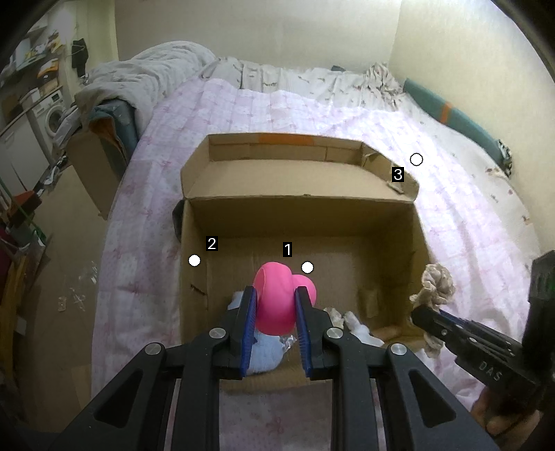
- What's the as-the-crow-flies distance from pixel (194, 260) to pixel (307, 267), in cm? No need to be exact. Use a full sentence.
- The distance of pixel (194, 260) from pixel (307, 267) is about 16 cm.
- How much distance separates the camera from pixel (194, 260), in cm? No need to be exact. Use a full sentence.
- The camera is separated from pixel (194, 260) by 22 cm.
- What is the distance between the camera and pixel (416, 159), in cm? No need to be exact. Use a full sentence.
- From the viewpoint of this photo, pixel (416, 159) is 55 cm away.
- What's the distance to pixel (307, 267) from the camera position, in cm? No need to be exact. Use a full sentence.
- The distance from the camera to pixel (307, 267) is 30 cm.
